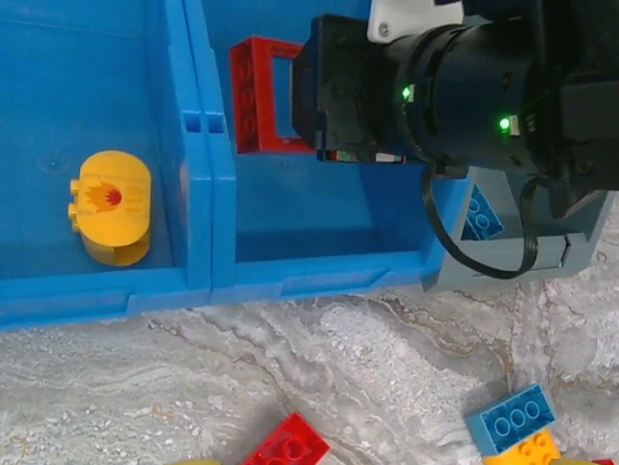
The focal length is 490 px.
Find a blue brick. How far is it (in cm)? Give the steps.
Position in the image: (500, 426)
Edge pixels: (501, 400), (520, 441)
Apparent size = sqrt((520 - 501)^2 + (441 - 400)^2) = 45 px
Actual size: about 3.2 cm
Depth = focal length * actual size / apparent size = 490 * 3.2 / 45 = 34.8 cm
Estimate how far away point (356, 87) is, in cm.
24.1
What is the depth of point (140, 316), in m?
0.305
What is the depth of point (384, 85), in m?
0.229
